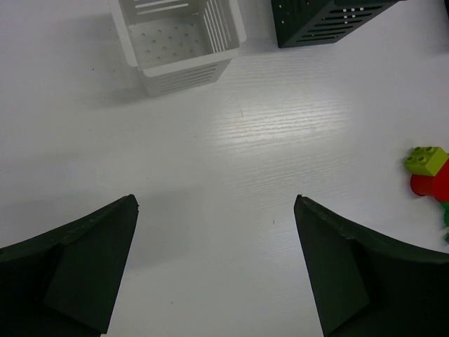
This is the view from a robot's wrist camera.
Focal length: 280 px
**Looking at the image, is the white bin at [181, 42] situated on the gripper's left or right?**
left

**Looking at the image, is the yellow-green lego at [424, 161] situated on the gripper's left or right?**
right

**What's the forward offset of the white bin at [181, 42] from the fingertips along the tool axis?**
about 20 centimetres

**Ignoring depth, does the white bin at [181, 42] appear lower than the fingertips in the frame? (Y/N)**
N

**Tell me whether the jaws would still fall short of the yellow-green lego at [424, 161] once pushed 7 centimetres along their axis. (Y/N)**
Y

